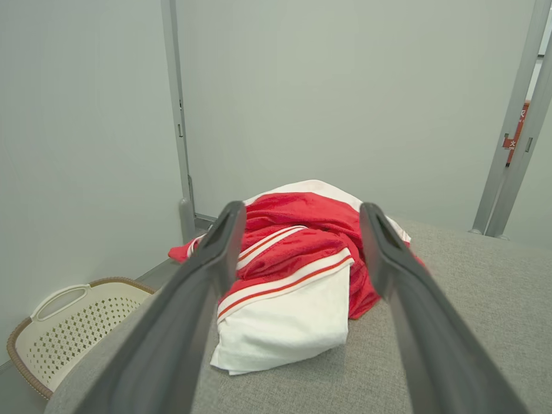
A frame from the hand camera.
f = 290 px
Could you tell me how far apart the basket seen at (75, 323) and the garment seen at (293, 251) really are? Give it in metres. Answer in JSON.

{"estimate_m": 0.627}

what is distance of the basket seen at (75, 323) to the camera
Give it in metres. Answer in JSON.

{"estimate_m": 0.654}

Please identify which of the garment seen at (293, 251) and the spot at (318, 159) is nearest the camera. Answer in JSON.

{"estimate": "garment seen at (293, 251)"}

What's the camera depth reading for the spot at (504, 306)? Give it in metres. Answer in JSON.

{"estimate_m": 0.307}

